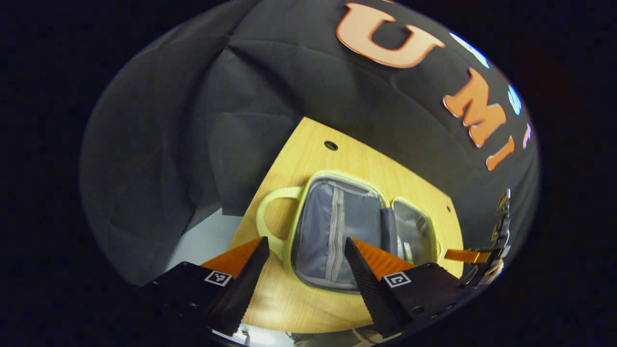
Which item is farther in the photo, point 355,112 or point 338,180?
point 355,112

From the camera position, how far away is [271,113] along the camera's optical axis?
610 mm

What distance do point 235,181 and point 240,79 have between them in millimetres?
628

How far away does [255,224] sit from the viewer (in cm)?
26.8

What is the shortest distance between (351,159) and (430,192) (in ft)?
1.835

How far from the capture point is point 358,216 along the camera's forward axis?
0.345 m

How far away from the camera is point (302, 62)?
0.401 meters

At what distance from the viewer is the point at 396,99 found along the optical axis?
17.12 inches

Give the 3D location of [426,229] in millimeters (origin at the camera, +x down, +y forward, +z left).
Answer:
(206, 384, -411)

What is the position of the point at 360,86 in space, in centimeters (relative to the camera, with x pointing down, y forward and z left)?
(-36.7, 43.9, -19.0)

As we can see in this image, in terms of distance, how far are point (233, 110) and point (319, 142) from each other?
1.282 feet

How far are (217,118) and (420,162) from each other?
96.4cm

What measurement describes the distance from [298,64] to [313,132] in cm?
31.8

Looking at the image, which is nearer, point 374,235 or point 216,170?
point 374,235

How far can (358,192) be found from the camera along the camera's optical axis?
15.33 inches

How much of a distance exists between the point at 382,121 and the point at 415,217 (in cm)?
44.0

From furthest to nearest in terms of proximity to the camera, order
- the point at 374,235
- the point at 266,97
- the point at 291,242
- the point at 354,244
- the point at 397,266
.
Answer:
the point at 266,97, the point at 374,235, the point at 291,242, the point at 354,244, the point at 397,266

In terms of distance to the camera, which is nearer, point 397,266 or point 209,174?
point 397,266

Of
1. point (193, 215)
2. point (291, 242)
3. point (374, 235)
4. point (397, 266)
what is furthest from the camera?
point (193, 215)

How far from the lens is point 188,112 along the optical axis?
39.8 centimetres

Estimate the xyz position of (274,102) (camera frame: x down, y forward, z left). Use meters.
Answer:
(-0.356, 0.578, 0.141)

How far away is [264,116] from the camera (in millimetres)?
612

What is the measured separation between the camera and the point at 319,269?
9.05 inches
